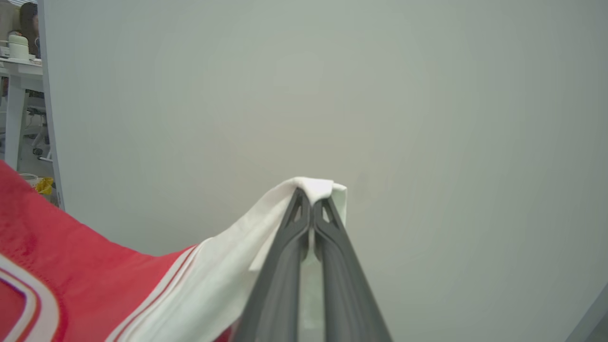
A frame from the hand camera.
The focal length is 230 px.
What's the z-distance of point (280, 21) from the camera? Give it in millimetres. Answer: 381 mm
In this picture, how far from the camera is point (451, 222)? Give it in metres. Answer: 0.363 m
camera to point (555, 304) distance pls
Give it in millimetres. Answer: 347 mm
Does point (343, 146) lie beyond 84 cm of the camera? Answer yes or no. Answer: no
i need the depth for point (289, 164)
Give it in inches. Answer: 16.4 in
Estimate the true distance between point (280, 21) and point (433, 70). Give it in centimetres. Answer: 25.2 cm
